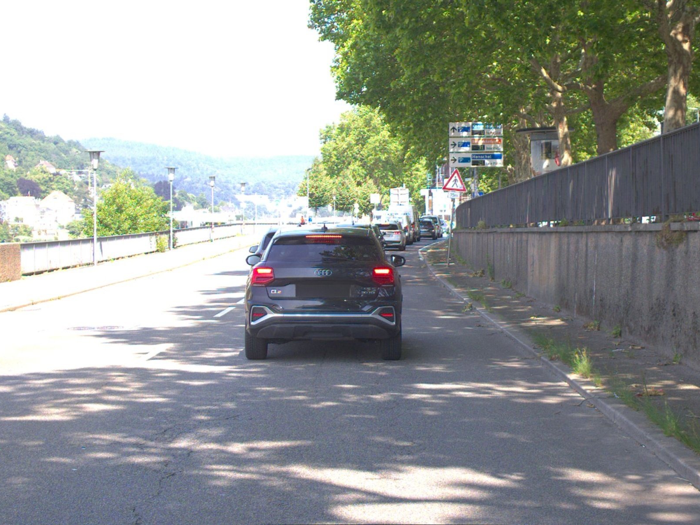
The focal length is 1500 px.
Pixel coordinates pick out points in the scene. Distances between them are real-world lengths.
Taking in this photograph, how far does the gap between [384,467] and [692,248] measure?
22.4 feet

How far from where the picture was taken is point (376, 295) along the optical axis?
1637 centimetres

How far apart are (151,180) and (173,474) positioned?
6486 cm

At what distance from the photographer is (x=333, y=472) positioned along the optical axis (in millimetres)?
9372

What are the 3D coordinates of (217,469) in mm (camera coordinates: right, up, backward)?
(-830, -1290, -9428)

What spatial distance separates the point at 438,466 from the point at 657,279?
831 centimetres

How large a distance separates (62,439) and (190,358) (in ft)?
20.0

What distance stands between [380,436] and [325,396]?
7.90ft

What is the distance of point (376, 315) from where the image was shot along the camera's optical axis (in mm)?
16204

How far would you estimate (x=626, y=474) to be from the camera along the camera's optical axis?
9377mm

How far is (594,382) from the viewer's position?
45.8 feet

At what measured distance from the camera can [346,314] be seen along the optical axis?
53.2 ft

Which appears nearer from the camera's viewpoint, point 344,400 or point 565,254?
point 344,400

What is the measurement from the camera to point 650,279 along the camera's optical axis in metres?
17.6

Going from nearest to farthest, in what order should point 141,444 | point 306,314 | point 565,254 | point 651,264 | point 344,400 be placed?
point 141,444
point 344,400
point 306,314
point 651,264
point 565,254

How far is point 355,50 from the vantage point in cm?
5367

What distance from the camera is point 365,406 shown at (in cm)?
1276

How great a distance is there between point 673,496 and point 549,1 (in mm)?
27645

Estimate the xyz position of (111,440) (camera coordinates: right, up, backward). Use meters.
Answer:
(-1.70, -1.26, -10.70)

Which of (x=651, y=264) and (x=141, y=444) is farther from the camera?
(x=651, y=264)

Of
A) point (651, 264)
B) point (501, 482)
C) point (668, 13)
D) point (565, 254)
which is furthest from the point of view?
point (668, 13)

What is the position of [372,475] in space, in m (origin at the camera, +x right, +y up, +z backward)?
(0.14, -1.33, -9.39)

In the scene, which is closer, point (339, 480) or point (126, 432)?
point (339, 480)
